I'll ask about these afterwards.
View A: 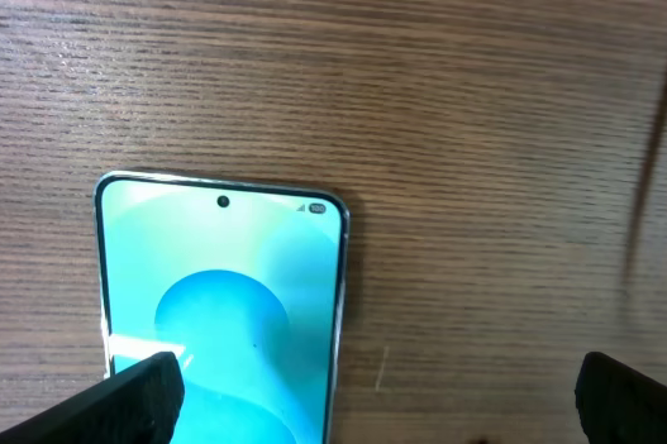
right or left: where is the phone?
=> Left
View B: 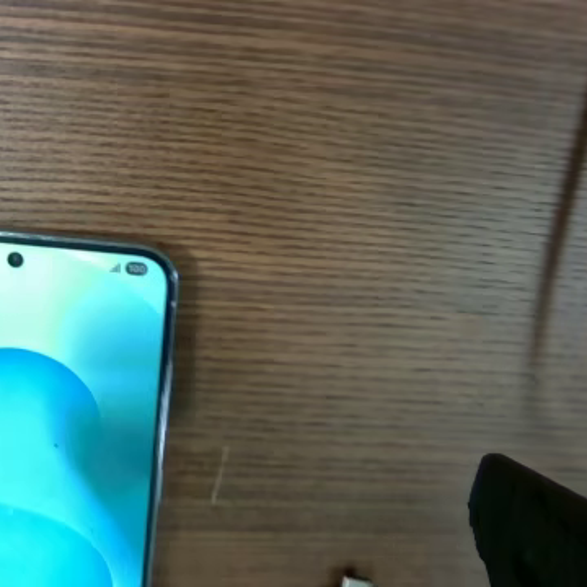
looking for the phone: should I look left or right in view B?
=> Left
